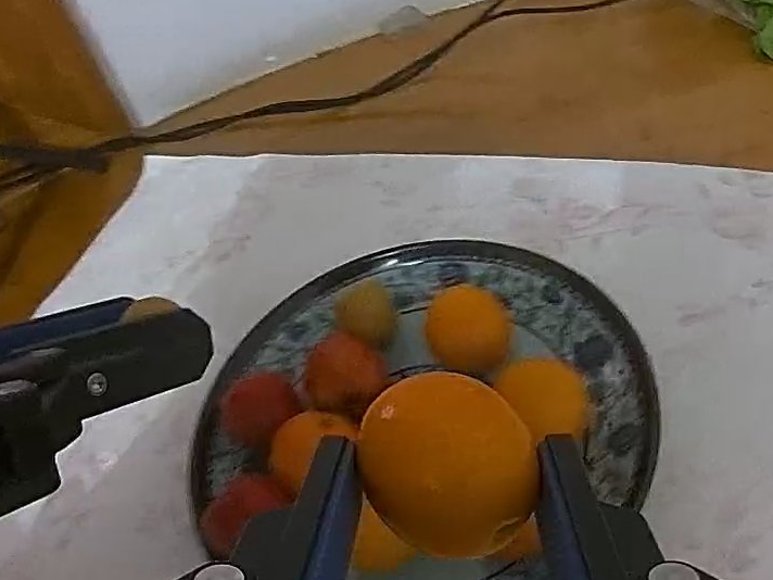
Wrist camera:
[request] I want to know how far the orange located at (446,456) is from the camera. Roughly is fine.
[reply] Around 11 centimeters.
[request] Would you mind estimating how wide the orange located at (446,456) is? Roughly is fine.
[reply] Around 3 centimeters.
